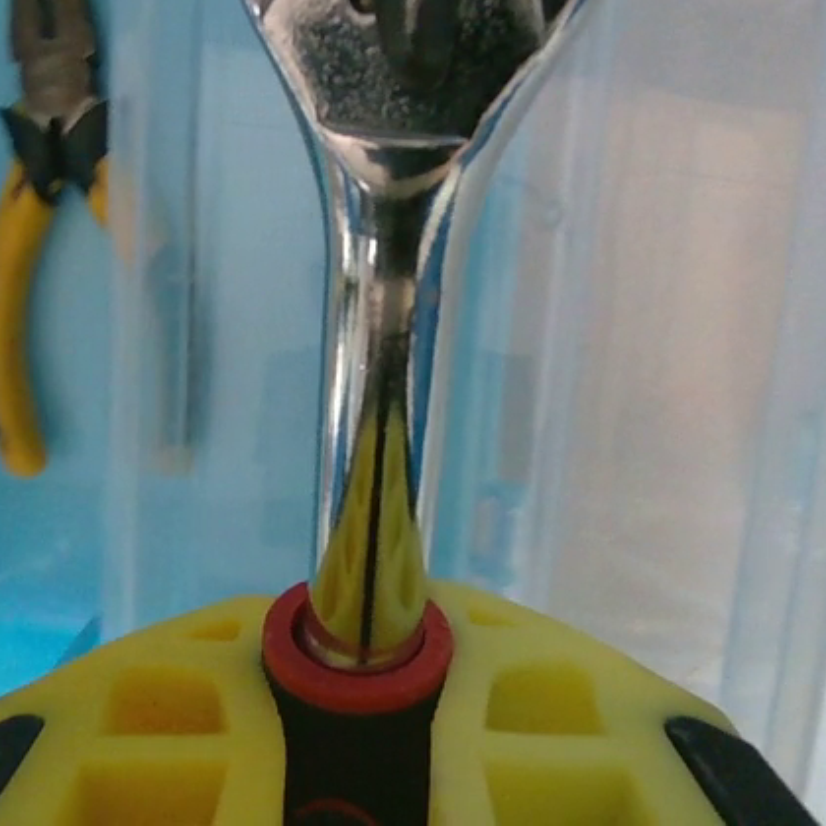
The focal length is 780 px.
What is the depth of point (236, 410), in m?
0.211
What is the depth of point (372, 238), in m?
0.063
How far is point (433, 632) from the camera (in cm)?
7.8
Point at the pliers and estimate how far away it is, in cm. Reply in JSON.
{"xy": [58, 122], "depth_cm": 19.5}
